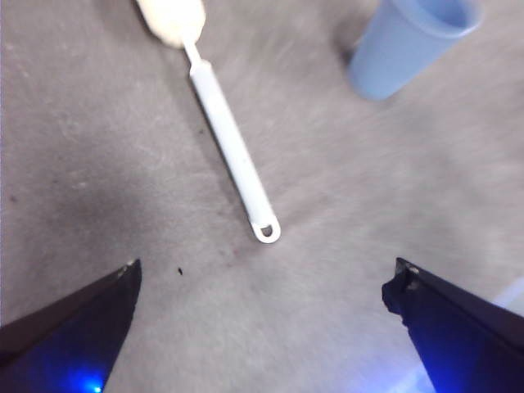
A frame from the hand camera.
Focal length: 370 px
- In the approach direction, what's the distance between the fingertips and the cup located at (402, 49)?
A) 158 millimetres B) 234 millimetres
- B
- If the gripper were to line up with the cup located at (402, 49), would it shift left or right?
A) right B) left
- A
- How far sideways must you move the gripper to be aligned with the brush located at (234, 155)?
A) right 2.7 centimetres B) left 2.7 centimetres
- B
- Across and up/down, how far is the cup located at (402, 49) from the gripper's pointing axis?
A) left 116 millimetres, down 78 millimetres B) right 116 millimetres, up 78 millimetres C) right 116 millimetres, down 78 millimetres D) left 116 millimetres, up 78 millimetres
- B
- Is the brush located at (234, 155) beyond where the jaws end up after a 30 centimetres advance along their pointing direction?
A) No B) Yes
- A
